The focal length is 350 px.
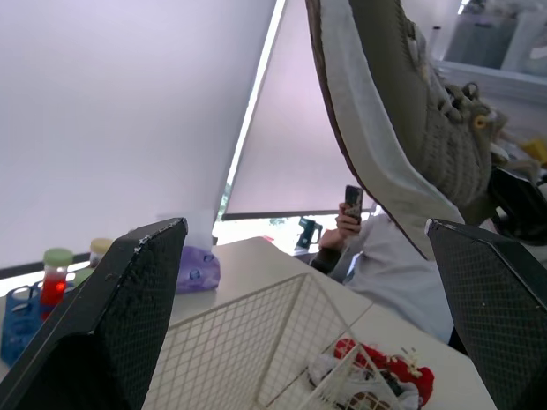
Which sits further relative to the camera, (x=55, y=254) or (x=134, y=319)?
(x=55, y=254)

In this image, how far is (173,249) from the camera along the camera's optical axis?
0.304 ft

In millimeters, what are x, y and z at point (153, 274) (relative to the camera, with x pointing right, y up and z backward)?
(-27, -16, -78)

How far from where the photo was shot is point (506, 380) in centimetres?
6.8

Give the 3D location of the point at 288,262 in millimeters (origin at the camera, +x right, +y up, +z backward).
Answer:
(38, -147, -904)

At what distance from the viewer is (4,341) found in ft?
1.412

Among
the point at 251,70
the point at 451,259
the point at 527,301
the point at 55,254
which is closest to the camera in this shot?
the point at 527,301

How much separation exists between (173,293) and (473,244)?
0.245ft

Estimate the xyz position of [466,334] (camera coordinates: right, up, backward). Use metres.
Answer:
(0.046, -0.031, -0.082)

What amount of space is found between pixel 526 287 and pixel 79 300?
0.082 m

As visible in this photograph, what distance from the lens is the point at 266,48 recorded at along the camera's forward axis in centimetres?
102.0

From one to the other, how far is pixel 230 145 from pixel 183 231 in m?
1.007

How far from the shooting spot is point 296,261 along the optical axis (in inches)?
36.20

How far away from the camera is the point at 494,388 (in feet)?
0.235

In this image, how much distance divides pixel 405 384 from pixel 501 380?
0.520 metres

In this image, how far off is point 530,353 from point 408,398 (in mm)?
516

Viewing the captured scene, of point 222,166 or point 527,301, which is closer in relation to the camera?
point 527,301

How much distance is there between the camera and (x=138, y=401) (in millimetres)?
70

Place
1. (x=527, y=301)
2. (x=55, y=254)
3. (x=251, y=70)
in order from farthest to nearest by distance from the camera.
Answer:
(x=251, y=70), (x=55, y=254), (x=527, y=301)

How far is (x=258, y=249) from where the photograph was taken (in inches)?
35.95

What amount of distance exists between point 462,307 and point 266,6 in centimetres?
105.3

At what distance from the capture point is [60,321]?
5.8cm
